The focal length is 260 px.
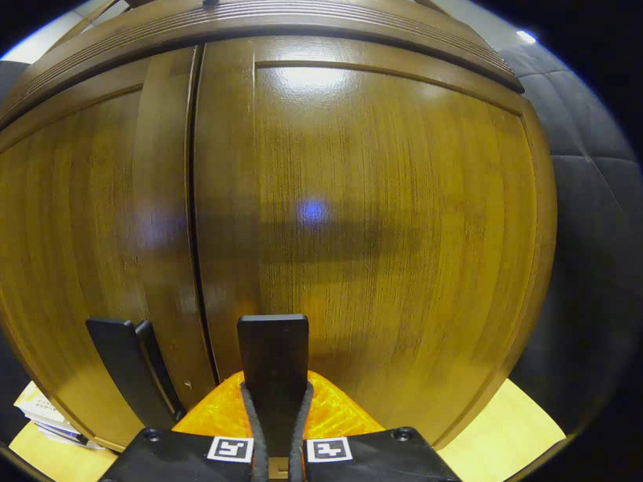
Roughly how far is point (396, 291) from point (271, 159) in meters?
0.105

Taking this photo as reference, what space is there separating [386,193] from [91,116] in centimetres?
18.5

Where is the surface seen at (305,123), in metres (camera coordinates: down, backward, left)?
(-0.067, -0.115, 0.005)

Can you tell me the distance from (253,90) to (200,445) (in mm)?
172

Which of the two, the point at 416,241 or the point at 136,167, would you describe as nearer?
the point at 136,167

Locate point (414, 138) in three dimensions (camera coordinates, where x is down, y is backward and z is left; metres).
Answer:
(-0.067, -0.128, -0.055)

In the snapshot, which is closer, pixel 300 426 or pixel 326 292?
pixel 300 426

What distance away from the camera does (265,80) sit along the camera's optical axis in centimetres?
10.6

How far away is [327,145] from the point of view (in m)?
0.119

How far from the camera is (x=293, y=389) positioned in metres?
0.099

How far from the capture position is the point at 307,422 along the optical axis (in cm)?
7.3

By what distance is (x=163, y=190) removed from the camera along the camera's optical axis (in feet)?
0.339

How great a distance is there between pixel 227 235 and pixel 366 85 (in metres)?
0.123

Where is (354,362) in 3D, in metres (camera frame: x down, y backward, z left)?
(0.087, -0.144, -0.024)

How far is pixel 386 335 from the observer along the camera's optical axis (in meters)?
0.144

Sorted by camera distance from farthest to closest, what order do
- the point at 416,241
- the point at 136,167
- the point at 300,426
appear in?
the point at 416,241, the point at 136,167, the point at 300,426

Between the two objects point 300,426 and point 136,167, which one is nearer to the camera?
point 300,426

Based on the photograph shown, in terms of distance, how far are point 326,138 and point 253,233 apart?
0.216 feet

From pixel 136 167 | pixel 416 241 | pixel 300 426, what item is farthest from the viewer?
pixel 416 241

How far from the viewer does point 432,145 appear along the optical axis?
13.1 centimetres

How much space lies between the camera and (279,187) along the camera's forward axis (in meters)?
0.117

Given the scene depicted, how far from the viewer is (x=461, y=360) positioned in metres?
0.165

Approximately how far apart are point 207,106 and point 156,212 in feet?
0.222
